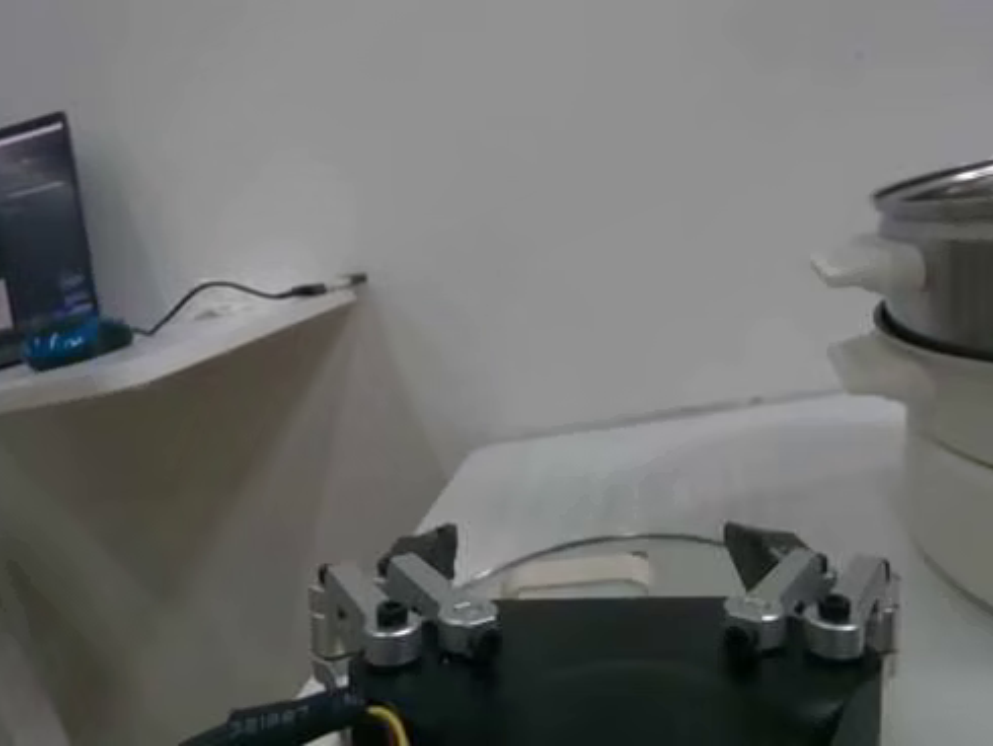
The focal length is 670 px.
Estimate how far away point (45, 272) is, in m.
0.768
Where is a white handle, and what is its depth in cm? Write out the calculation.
Position in the image: (878, 264)
Opposite edges: (816, 255), (924, 272)
Apparent size = sqrt((924 - 816)^2 + (272 - 255)^2) = 109 px
Real size: about 5.9 cm
Distance from the camera = focal length * real size / apparent size = 670 * 5.9 / 109 = 36.3 cm
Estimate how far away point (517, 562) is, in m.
0.499
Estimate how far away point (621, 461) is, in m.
0.648
